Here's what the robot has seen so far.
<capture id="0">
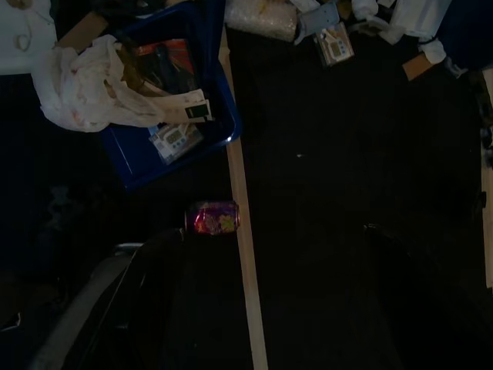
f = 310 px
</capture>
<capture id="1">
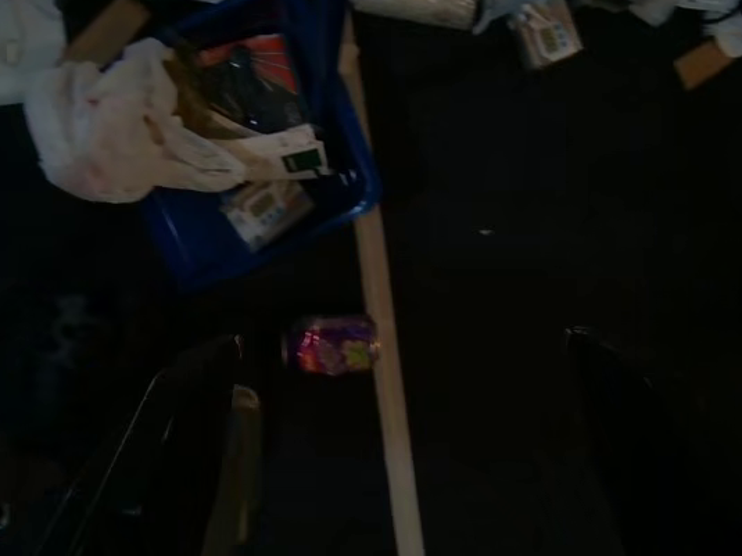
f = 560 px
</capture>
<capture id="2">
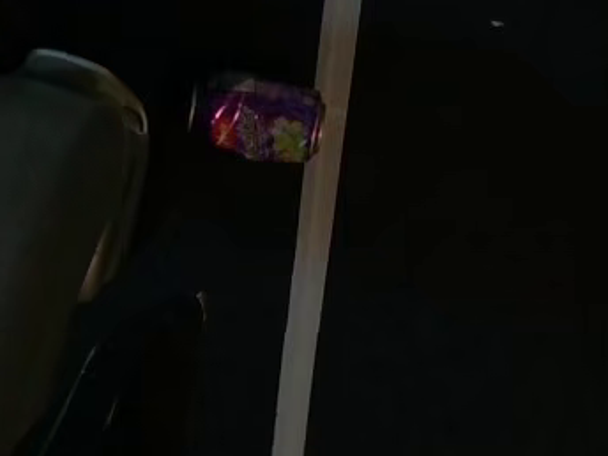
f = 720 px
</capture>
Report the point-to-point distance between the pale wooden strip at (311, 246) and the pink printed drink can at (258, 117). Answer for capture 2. Approx. 0.125 m.
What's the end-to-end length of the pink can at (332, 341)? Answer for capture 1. Approx. 0.092 m.
